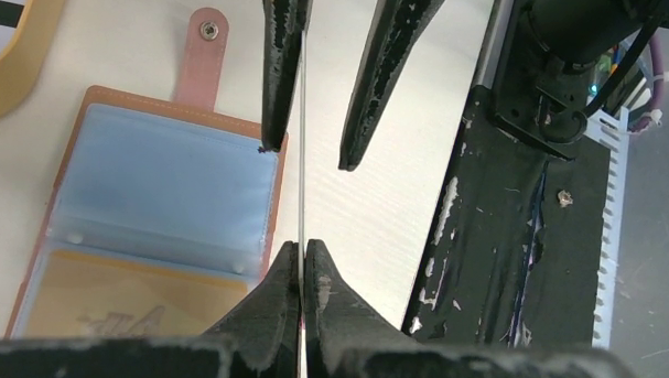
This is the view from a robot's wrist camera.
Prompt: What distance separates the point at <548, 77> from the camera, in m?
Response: 0.343 m

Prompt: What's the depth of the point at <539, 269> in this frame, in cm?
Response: 29.3 cm

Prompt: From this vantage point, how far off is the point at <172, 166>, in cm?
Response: 22.7 cm

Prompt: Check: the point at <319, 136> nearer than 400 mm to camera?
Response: Yes

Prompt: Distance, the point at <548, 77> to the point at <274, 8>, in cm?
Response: 29.5 cm

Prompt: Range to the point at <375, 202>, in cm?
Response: 27.1 cm

